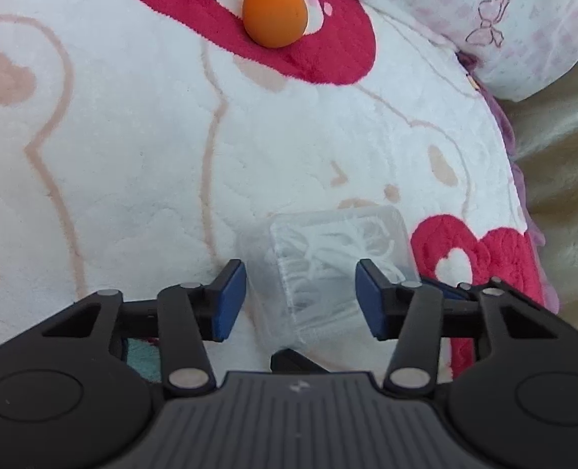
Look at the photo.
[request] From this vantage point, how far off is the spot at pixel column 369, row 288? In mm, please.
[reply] Approximately 129 mm
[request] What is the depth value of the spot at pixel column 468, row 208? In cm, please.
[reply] Approximately 27.3 cm
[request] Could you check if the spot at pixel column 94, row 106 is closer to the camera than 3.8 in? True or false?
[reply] False
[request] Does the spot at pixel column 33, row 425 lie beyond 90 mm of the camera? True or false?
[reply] False
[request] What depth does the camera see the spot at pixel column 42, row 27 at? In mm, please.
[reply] Approximately 131 mm
